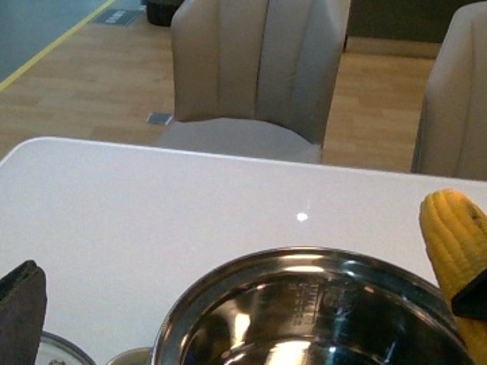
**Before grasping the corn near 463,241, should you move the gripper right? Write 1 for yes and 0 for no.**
1

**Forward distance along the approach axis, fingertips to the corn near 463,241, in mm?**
161

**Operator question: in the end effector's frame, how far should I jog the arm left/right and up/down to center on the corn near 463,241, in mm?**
right: 128 and down: 113

